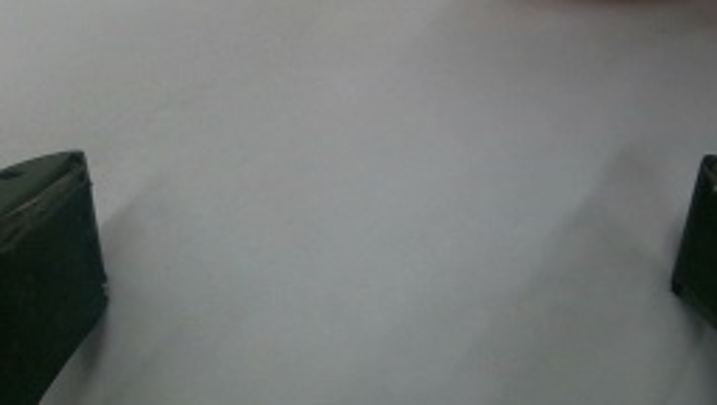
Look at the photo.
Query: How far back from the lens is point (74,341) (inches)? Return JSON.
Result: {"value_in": 3.3}
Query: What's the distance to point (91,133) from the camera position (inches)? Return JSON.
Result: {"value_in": 4.1}
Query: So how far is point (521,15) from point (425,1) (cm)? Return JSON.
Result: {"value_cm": 1.9}
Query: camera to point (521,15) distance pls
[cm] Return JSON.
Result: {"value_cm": 12.0}
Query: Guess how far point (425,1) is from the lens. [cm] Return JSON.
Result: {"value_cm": 12.0}
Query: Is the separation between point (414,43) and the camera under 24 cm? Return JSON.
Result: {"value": true}
